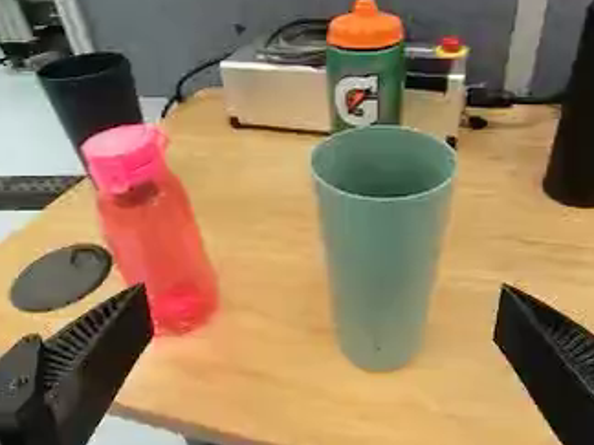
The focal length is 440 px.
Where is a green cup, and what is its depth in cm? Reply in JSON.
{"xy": [384, 176], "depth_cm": 30.8}
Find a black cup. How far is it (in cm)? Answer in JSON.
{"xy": [90, 86], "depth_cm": 42.1}
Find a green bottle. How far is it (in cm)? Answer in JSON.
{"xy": [367, 41], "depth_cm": 37.7}
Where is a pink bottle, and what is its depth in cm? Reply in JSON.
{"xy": [147, 215], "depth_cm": 30.3}
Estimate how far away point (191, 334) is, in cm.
36.2
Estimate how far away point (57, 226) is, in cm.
49.4
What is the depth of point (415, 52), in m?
0.602
